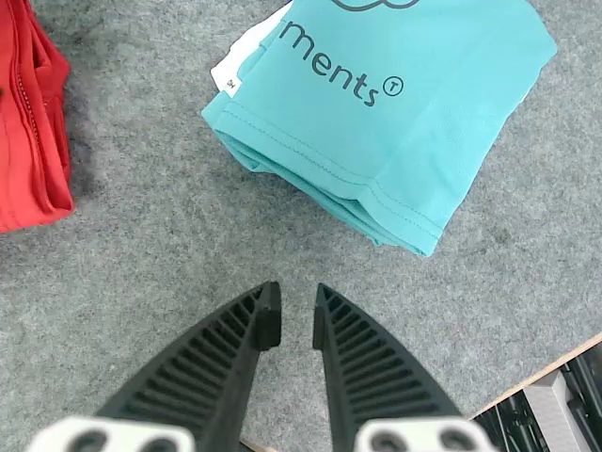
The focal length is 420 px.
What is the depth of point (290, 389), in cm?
27.2
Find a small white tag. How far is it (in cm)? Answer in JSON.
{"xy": [224, 74], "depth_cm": 24.8}
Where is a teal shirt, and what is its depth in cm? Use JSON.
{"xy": [377, 103], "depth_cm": 23.8}
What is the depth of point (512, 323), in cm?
31.1
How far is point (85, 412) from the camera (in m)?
0.246
